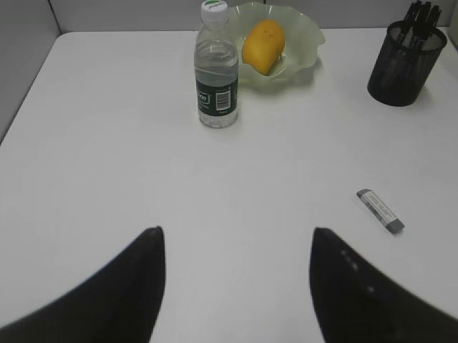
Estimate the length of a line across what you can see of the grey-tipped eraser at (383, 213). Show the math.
True size ≈ 6.4 cm
Edge pixels: (362, 190), (400, 232)
Apparent size = √((400 − 362)² + (232 − 190)²) = 57 px
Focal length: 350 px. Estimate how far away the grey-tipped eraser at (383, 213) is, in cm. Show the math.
Depth = focal length × true size / apparent size = 350 × 6.4 / 57 = 39.3 cm
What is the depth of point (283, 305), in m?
0.354
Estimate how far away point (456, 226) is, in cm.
41.4
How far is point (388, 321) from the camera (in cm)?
6.8
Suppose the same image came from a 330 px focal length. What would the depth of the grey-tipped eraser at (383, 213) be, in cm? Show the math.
Depth = focal length × true size / apparent size = 330 × 6.4 / 57 = 37.1 cm
